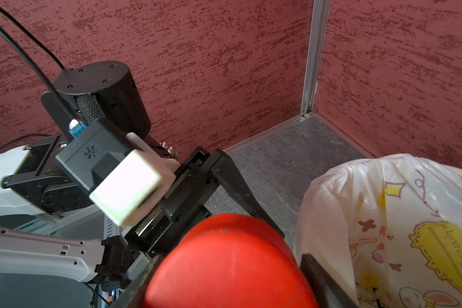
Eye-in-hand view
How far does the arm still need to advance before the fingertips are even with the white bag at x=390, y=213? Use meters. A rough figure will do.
0.13 m

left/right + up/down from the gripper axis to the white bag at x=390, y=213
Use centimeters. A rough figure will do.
21 cm right / 8 cm down

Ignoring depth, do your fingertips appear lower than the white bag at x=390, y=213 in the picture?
yes

